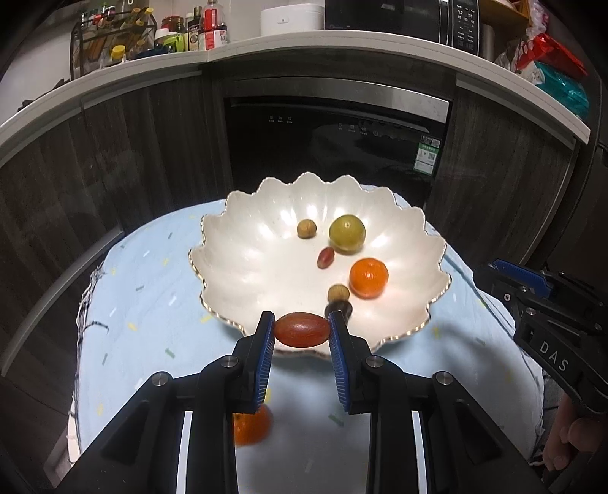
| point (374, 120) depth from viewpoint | 41.7 cm |
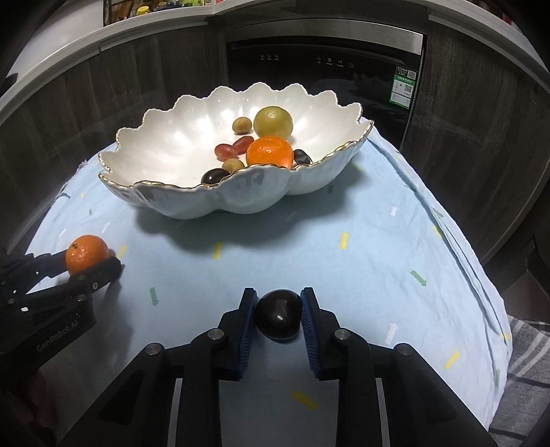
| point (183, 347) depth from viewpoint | 7.1 cm |
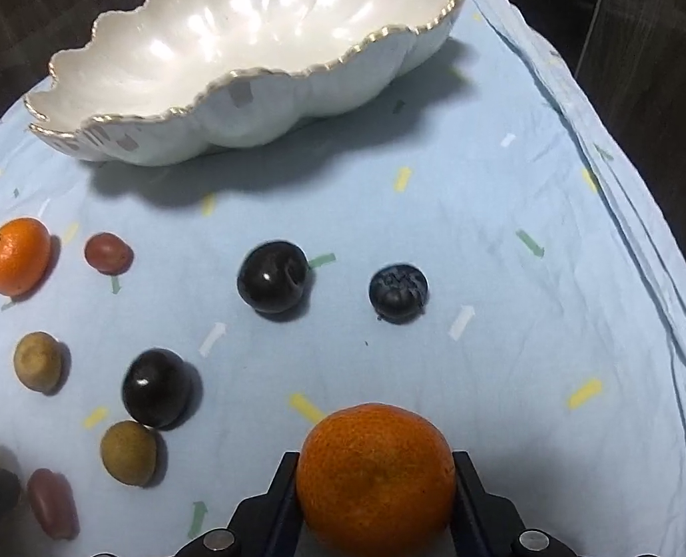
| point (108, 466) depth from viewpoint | 11.6 cm |
